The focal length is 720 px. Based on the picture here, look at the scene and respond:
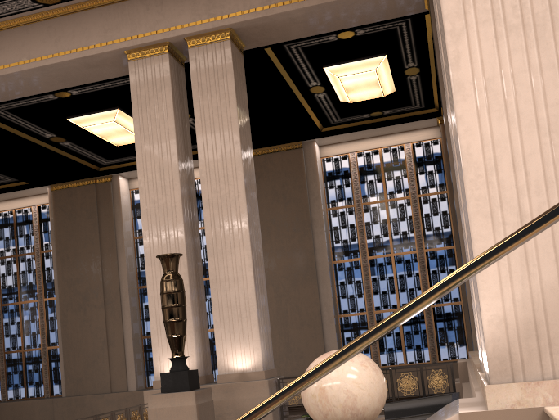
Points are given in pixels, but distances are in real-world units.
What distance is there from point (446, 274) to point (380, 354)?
2.47m

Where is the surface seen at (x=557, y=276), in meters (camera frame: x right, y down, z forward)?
(1.40, 0.33, 3.64)

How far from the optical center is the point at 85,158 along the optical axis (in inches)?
703

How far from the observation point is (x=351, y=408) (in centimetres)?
393

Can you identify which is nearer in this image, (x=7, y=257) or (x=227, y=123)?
(x=227, y=123)

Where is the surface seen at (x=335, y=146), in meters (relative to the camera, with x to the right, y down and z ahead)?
(1.40, -1.58, 18.33)

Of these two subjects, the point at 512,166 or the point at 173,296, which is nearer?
the point at 512,166

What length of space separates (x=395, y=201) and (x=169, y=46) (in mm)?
7994

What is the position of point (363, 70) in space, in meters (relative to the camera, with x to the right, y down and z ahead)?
(1.55, -2.56, 13.71)

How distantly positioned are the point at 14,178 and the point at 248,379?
34.8 feet

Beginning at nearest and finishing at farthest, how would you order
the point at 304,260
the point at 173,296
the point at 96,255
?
the point at 173,296
the point at 304,260
the point at 96,255

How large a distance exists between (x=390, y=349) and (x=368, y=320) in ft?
2.80

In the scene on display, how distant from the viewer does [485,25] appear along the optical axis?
393cm

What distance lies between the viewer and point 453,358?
16.9 m

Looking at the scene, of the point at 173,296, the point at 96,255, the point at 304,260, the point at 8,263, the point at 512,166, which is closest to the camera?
the point at 512,166

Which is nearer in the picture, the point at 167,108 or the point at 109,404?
the point at 167,108

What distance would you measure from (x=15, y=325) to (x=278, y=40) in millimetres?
12219

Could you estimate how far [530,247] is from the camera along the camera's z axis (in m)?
3.69

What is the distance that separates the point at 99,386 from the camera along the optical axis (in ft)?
59.6

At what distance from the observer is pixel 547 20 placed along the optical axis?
3856mm

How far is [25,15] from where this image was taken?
12.1m

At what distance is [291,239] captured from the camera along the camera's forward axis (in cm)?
1758

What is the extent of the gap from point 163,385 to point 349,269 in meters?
9.17
